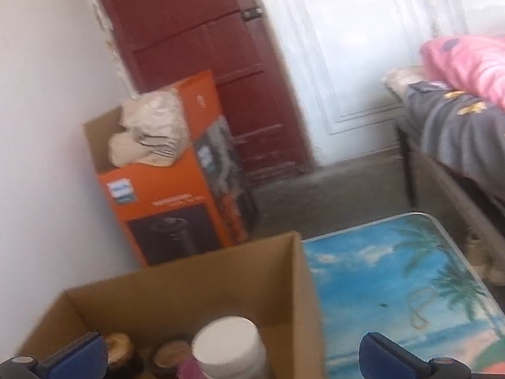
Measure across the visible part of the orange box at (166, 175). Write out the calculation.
True size ≈ 55.1 cm
Endpoints: (107, 195), (235, 152)
Size in the image = √((235 − 107)² + (195 − 152)²) = 135 px
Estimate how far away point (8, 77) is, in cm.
114.0
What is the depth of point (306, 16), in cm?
167.1
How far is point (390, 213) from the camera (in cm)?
145.4
